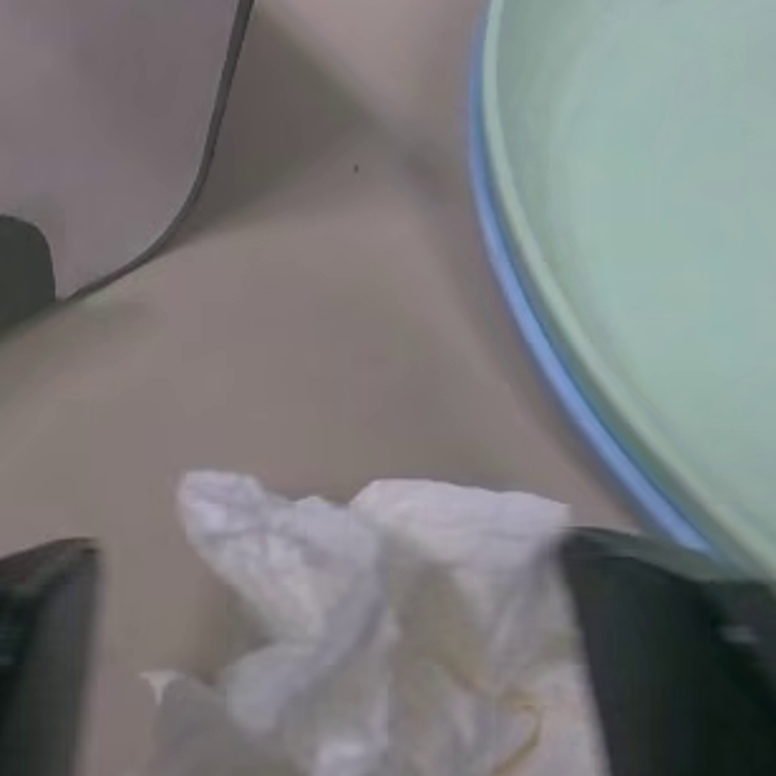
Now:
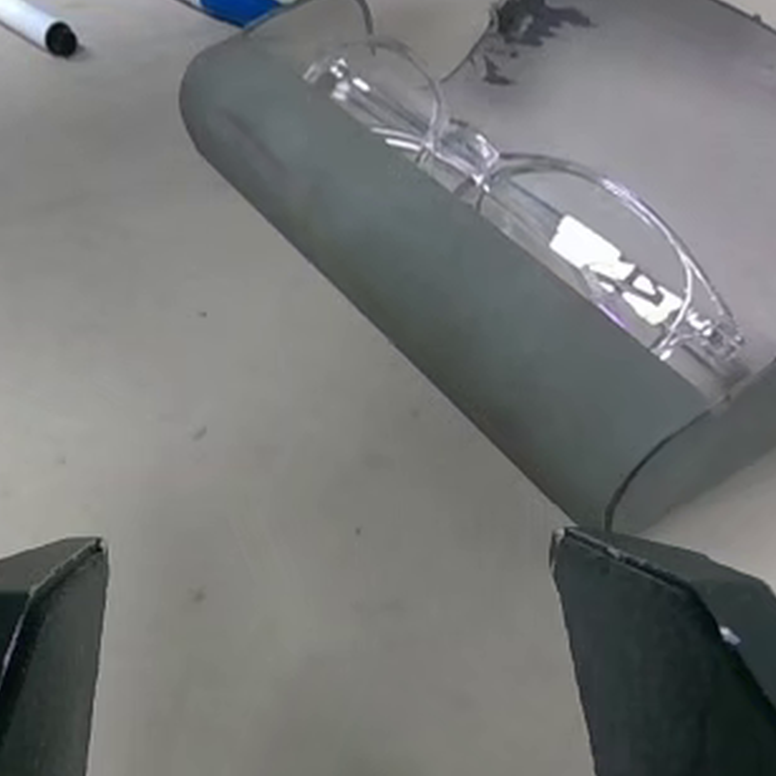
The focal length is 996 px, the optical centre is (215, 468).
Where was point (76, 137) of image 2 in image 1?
out of view
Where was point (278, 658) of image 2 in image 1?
out of view
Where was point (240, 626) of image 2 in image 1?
out of view
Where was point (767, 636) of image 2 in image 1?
on the gripper
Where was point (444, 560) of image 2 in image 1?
out of view
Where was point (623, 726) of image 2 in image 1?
on the gripper
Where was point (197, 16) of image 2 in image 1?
out of view
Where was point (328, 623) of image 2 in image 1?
out of view
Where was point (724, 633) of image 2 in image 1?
on the gripper
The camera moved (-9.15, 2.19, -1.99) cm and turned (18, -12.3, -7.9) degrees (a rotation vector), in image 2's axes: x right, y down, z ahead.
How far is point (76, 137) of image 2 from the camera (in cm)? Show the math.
Match in image 1: out of view, so can't triangulate
Depth ≈ 21.9 cm
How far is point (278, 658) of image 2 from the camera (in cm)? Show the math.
Match in image 1: out of view, so can't triangulate
Depth ≈ 13.4 cm
